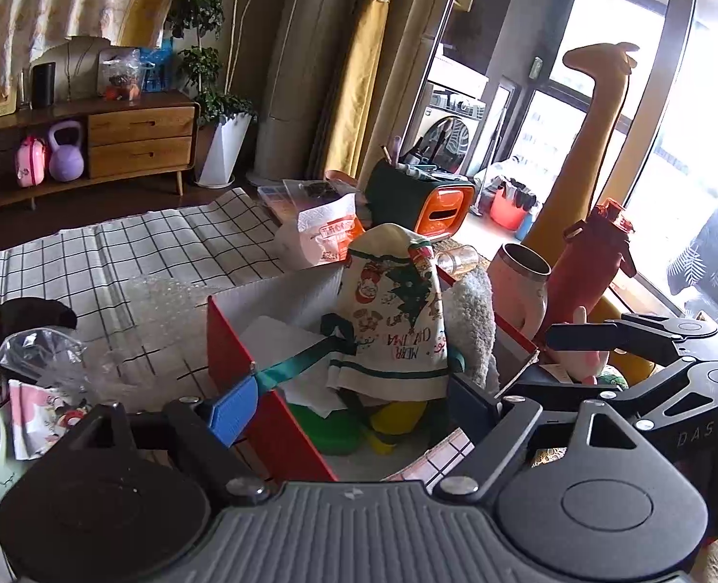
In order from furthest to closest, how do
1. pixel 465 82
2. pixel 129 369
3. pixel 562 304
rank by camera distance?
pixel 465 82
pixel 562 304
pixel 129 369

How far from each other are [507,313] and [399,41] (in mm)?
1571

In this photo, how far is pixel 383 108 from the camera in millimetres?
1690

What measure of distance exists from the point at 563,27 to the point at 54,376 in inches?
137.55

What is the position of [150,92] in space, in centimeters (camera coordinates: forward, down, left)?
(140.6, -99.3, 103.3)

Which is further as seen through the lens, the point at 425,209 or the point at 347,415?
the point at 425,209

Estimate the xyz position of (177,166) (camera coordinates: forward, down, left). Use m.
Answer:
(1.519, -0.596, 0.862)

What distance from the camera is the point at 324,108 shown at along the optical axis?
1.688 metres

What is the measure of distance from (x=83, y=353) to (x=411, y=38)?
1.835 metres

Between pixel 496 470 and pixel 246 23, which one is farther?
pixel 246 23

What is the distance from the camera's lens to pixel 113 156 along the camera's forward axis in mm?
1257

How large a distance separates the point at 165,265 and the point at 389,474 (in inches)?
16.12

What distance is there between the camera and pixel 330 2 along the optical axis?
1.338m

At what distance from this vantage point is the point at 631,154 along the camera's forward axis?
0.979m

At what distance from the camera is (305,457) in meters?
0.227

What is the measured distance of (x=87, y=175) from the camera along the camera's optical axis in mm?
1237

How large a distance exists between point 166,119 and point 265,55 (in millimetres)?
648

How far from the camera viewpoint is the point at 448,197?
68.3 centimetres

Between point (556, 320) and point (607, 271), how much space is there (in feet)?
0.399

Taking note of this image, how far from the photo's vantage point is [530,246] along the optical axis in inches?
45.60

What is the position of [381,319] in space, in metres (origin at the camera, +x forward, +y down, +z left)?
(0.393, 0.030, -0.024)

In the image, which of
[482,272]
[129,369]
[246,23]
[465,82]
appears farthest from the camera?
[465,82]

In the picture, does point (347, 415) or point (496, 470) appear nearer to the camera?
point (496, 470)
